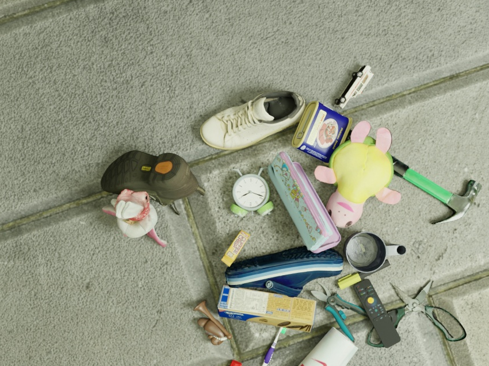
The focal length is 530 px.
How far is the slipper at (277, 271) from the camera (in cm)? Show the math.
Edges: (227, 285), (342, 257)
Physical span across the view ≈ 25.2 cm
Apparent span = √((342 − 227)² + (285 − 257)²) = 118 px
Depth = focal length × physical span / apparent span = 530 × 25.2 / 118 = 113.2 cm
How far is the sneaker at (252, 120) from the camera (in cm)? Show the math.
Edges: (204, 141), (304, 99)
Physical span across the view ≈ 23.4 cm
Apparent span = √((304 − 204)² + (141 − 99)²) = 108 px
Depth = focal length × physical span / apparent span = 530 × 23.4 / 108 = 114.8 cm
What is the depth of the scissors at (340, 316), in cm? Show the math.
Edges: (312, 290), (354, 341)
Physical span across the view ≈ 14.4 cm
Apparent span = √((354 − 312)² + (341 − 290)²) = 66 px
Depth = focal length × physical span / apparent span = 530 × 14.4 / 66 = 115.6 cm
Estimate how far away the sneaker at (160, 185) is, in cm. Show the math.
Edges: (109, 165), (204, 194)
Physical span across the view ≈ 21.4 cm
Apparent span = √((204 − 109)² + (194 − 165)²) = 99 px
Depth = focal length × physical span / apparent span = 530 × 21.4 / 99 = 114.6 cm
